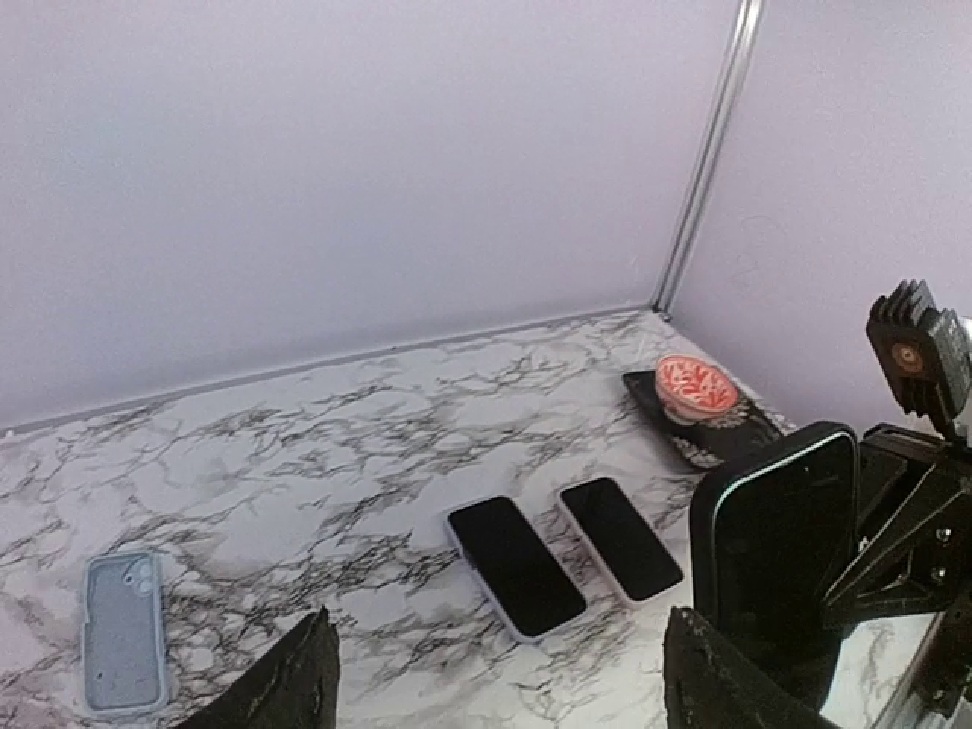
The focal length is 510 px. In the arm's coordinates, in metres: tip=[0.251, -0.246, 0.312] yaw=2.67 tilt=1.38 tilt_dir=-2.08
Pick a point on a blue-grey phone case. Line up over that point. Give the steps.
Blue-grey phone case: at (122, 631)
Where the gripper would land: below the image
Gap right in the image ≈ -0.265 m
Gap up in the image ≈ 0.086 m
Image right, in the arm's axes = (cos(yaw), sin(yaw)) = (cos(2.67), sin(2.67)) = (-0.891, 0.454)
Image up, in the arm's axes = (-sin(yaw), cos(yaw)) = (-0.454, -0.891)
Move = gap right · image right + gap up · image up = -0.265 · (-0.891, 0.454) + 0.086 · (-0.454, -0.891) = (0.197, -0.197) m
New position = tip + move = (0.251, -0.246) + (0.197, -0.197) = (0.448, -0.443) m
Length of the move = √(0.197² + (-0.197)²) = 0.279 m
Lined up to begin with (within 0.02 m)? 0.279 ≥ 0.02, so no
